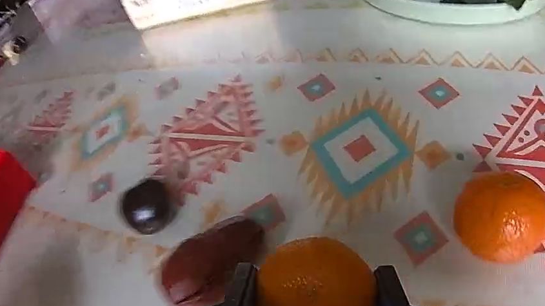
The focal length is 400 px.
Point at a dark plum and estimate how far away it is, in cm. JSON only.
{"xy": [148, 205], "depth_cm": 17.1}
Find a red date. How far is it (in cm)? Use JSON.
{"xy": [208, 263], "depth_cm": 13.6}
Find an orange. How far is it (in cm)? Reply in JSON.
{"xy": [316, 296], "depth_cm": 10.0}
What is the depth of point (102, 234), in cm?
19.2
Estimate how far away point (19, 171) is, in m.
0.222
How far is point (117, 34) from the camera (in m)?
0.363
